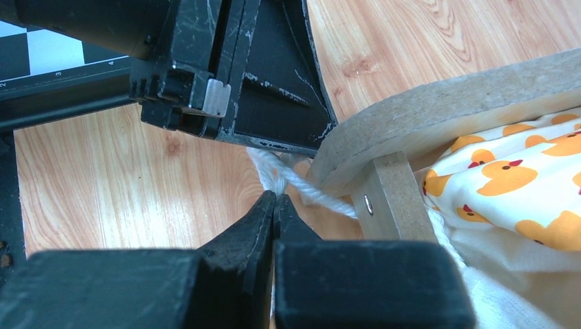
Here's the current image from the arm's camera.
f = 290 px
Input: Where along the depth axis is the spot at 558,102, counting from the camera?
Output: 9.1 cm
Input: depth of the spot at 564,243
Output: 6.5 cm
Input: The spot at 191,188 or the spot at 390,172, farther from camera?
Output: The spot at 191,188
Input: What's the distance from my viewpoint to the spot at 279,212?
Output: 11.1 cm
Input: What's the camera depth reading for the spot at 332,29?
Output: 26.5 cm
